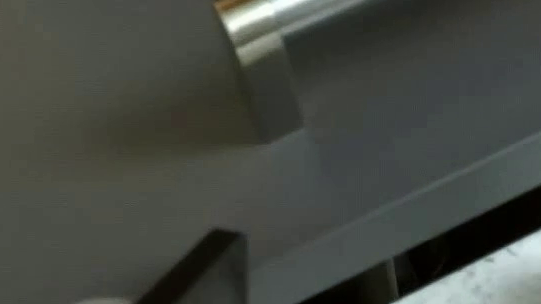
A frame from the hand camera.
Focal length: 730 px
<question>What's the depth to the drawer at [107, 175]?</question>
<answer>189 mm</answer>
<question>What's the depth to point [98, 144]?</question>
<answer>197 mm</answer>
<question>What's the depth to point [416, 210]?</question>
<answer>171 mm</answer>
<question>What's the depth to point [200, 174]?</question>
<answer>184 mm</answer>
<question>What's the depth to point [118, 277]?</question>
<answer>171 mm</answer>
